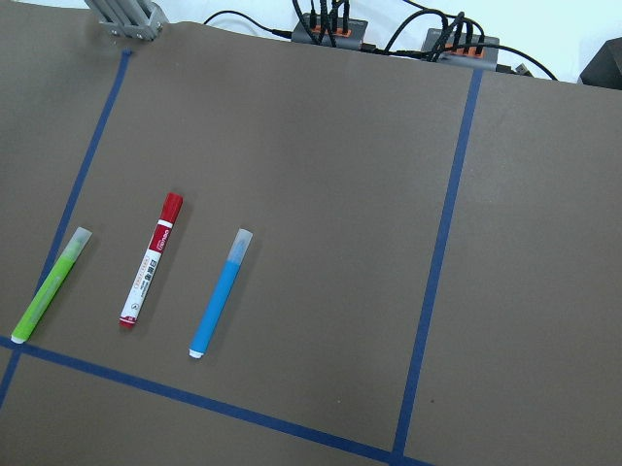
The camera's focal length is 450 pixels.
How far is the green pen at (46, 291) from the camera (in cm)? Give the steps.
Real span: about 13.2 cm
Edges: (16, 342), (85, 229)
Span in the image = sqrt((85 - 16)^2 + (342 - 229)^2) = 132 px
Distance = focal length * real span / span in the image = 450 * 13.2 / 132 = 45.0 cm
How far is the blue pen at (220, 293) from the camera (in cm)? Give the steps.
Real span: about 13.4 cm
Edges: (194, 357), (246, 230)
Span in the image = sqrt((246 - 194)^2 + (357 - 230)^2) = 137 px
Distance = focal length * real span / span in the image = 450 * 13.4 / 137 = 44.0 cm
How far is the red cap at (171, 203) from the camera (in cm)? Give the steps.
Real span: about 2.9 cm
Edges: (167, 220), (175, 194)
Span in the image = sqrt((175 - 167)^2 + (220 - 194)^2) = 27 px
Distance = focal length * real span / span in the image = 450 * 2.9 / 27 = 48.3 cm
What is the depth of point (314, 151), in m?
0.480
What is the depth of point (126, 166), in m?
0.503
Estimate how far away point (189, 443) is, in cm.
42.2
